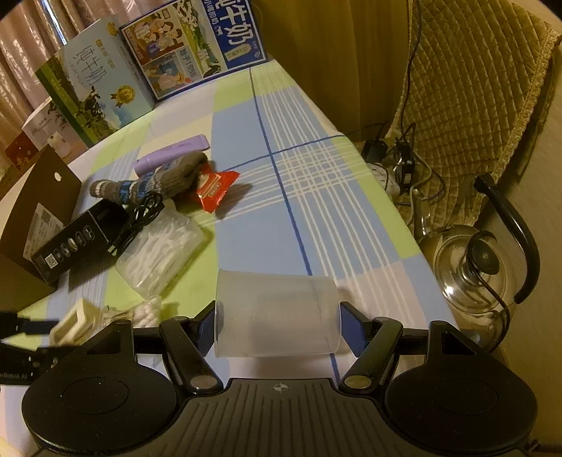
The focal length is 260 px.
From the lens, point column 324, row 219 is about 9.2 inches away.
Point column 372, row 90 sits 27.9 inches from the camera.
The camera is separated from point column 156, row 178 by 9.7 inches.
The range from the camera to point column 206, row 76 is 19.4 inches.
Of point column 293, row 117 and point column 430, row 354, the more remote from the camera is point column 293, row 117.
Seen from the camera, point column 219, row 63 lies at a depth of 18.6 inches.
